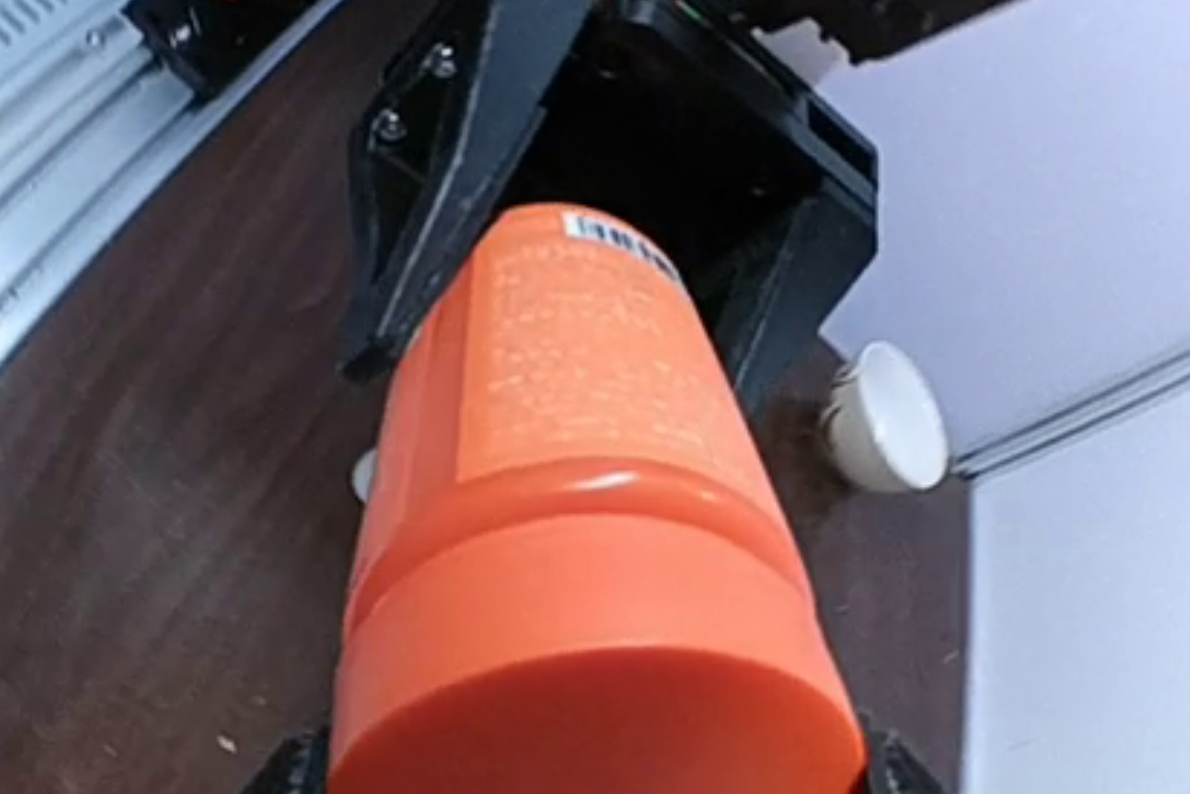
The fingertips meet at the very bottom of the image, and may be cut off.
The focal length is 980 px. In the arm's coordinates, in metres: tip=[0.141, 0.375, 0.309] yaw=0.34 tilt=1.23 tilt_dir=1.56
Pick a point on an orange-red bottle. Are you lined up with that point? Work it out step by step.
Orange-red bottle: pixel (599, 746)
Where the gripper would land if lowered vertically: (593, 786)
Gap right in the image ≈ -0.016 m
Gap up in the image ≈ 0.000 m
Image right, in the arm's axes = (cos(yaw), sin(yaw)) = (cos(0.34), sin(0.34)) = (0.943, 0.333)
Image up, in the arm's axes = (-sin(yaw), cos(yaw)) = (-0.333, 0.943)
Move = gap right × image right + gap up × image up = -0.016 × (0.943, 0.333) + 0.000 × (-0.333, 0.943) = (-0.015, -0.005) m
Target = tip + move = (0.141, 0.375) + (-0.015, -0.005) = (0.126, 0.370) m
Length of the move = √((-0.015)² + (-0.005)²) = 0.016 m
Lined up (within 0.02 m)? 0.016 < 0.02, so yes
